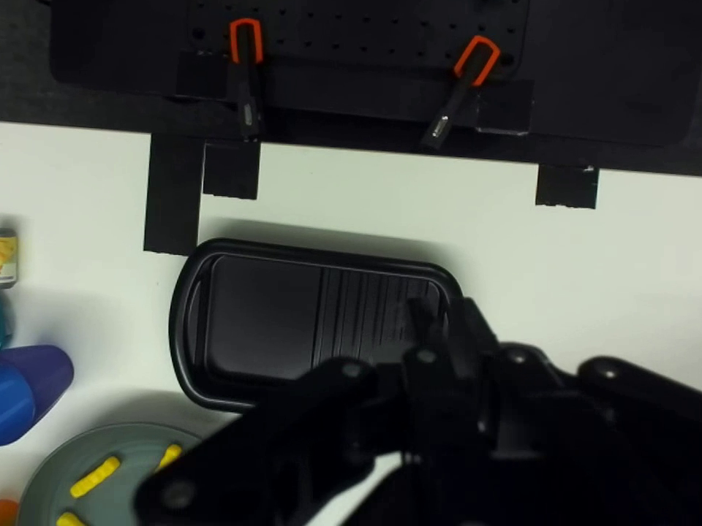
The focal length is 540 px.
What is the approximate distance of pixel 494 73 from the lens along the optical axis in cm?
48.5

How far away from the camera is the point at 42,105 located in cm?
132.8

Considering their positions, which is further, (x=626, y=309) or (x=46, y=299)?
(x=46, y=299)

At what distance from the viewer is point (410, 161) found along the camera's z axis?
47.1cm

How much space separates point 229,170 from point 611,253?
1.122ft

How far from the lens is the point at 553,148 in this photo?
576 mm

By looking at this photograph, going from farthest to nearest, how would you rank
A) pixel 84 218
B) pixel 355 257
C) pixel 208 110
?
pixel 208 110
pixel 84 218
pixel 355 257

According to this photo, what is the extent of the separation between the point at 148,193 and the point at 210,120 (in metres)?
0.806

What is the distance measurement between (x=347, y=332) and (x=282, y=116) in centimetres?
22.4

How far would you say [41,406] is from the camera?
0.448m

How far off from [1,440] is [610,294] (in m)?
0.532

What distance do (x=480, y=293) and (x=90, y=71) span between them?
430mm

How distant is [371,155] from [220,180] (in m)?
0.138

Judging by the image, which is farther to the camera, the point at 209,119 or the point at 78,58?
the point at 209,119

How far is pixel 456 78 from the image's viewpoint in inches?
19.23

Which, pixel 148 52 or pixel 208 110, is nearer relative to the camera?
pixel 148 52

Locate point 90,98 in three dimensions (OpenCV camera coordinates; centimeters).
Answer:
(-64.1, -40.5, 130.6)

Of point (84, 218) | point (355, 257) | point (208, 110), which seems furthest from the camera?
point (208, 110)

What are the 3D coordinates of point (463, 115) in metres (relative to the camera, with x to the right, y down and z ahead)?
(0.104, -0.135, 0.496)

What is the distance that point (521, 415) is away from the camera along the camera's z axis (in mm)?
107

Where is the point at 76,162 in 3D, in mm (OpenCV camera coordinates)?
(-253, -93, 490)

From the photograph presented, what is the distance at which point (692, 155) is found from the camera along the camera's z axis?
1.219 m

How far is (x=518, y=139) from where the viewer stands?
52.9 centimetres
